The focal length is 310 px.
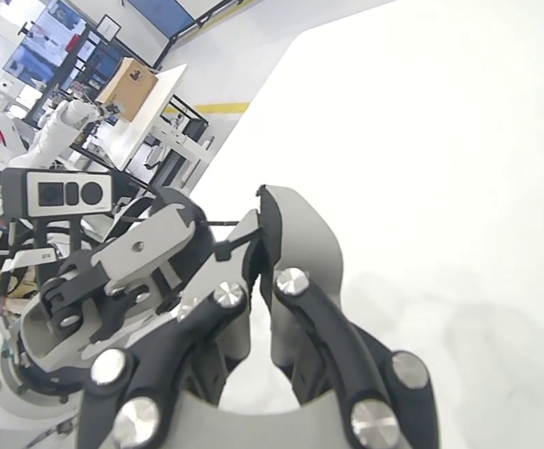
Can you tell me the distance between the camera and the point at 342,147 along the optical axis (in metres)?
0.387

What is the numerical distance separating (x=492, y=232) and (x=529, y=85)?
141 millimetres

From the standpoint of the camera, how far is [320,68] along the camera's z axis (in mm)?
500

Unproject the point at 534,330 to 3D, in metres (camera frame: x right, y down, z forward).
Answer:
(0.169, 0.067, 0.194)

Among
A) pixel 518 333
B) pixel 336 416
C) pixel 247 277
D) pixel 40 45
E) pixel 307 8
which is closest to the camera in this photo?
pixel 336 416

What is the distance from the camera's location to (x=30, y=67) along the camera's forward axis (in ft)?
12.801

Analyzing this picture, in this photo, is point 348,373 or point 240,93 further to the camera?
point 240,93

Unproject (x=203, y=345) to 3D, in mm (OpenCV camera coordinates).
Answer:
(-18, 31, 82)

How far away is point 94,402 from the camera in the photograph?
0.068 m

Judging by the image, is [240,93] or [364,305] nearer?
[364,305]

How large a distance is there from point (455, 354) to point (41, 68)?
206.93 inches

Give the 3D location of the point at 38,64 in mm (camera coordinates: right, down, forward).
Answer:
(-2979, -2056, 3902)

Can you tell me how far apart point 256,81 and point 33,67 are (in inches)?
135.11

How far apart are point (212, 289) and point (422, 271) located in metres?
0.222

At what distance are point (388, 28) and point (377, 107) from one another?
14.8 centimetres

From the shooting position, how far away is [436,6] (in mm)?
370

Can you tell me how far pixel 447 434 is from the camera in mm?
205

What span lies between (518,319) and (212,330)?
0.219 m

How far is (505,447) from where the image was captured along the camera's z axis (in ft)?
0.603

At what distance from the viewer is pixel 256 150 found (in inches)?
21.00

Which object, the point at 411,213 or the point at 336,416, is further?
the point at 411,213

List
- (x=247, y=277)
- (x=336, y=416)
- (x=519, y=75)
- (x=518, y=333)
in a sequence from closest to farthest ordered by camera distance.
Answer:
(x=336, y=416) < (x=247, y=277) < (x=518, y=333) < (x=519, y=75)

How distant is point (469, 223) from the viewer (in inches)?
9.65
